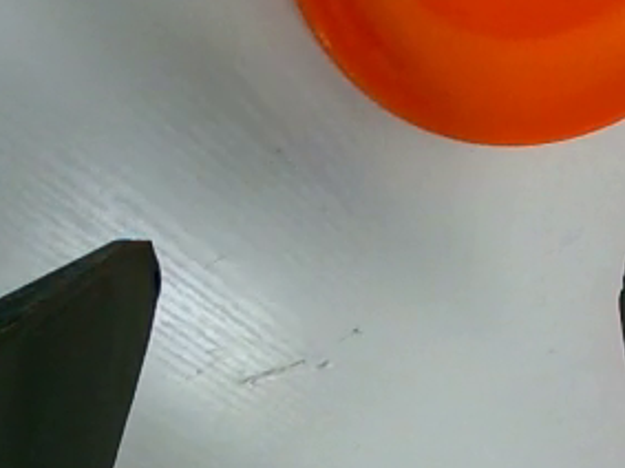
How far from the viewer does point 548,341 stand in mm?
302

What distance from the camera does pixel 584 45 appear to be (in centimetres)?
23.1

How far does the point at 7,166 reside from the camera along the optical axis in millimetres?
212

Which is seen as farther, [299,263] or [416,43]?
[299,263]

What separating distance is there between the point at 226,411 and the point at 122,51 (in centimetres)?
12.1

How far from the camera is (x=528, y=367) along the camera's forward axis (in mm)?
306

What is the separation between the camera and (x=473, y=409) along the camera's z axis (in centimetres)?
31.0

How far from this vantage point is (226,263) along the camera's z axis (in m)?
0.245

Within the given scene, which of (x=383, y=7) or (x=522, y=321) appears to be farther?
(x=522, y=321)

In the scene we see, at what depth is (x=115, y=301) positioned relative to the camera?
0.137 m

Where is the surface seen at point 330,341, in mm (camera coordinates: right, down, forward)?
(6, 33, 271)

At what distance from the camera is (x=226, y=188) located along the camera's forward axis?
9.12 inches

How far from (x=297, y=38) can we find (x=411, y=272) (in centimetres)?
8.7

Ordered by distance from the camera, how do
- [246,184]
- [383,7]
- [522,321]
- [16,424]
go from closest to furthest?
[16,424]
[383,7]
[246,184]
[522,321]

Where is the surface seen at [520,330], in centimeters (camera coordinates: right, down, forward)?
(7.1, 3.3, 29.4)

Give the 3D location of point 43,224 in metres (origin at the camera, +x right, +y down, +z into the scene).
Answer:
(-0.066, -0.003, 0.223)

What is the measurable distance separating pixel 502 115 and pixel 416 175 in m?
0.031

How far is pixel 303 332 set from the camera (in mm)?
266

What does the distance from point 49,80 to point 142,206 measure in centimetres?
4.1

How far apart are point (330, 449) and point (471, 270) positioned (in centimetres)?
7.9

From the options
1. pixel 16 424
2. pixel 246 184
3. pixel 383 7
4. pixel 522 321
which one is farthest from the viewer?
pixel 522 321

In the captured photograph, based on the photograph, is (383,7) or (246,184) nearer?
(383,7)

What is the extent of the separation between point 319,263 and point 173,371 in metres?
0.053
